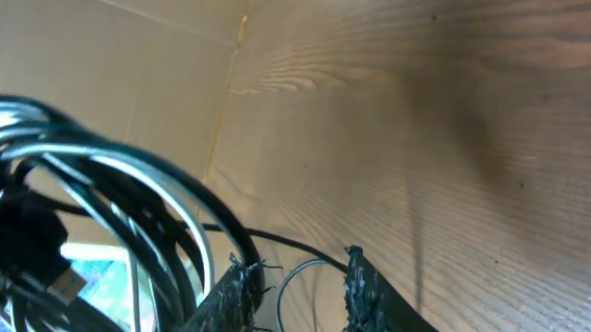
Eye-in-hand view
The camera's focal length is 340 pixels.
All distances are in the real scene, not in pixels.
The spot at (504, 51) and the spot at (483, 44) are 0.018 metres apart.
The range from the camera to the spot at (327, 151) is 0.390 metres.
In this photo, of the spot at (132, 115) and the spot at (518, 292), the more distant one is the spot at (132, 115).
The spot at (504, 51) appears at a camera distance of 0.219 metres.
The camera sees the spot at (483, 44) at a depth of 0.233 metres.
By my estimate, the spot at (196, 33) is 0.854 metres from the camera.
